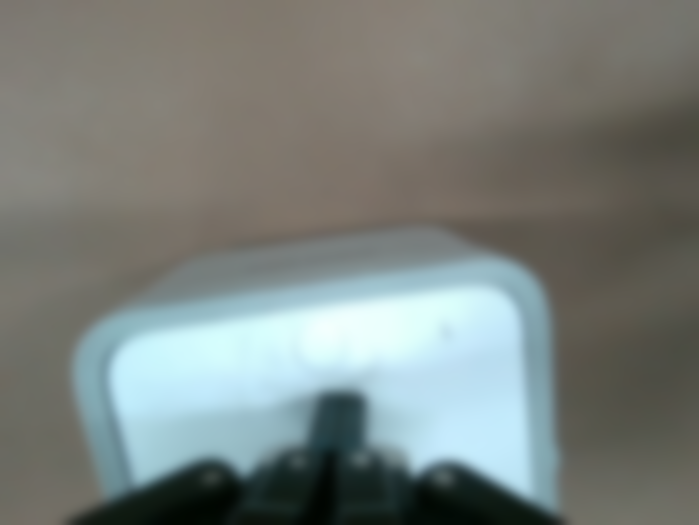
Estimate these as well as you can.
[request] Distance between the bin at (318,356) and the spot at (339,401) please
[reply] Best guess: 0.7 inches.
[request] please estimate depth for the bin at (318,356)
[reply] I'd say 6.0 inches.
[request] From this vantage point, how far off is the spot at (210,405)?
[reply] 6.0 inches.
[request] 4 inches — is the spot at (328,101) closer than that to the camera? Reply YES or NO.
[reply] NO
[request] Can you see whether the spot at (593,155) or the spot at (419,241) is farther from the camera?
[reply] Probably the spot at (593,155).
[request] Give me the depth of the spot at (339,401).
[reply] Approximately 6.1 inches.
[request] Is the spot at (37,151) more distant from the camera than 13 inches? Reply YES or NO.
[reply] NO
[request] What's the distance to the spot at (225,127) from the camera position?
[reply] Approximately 9.7 inches.
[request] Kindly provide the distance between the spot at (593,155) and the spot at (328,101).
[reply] About 5.7 inches.
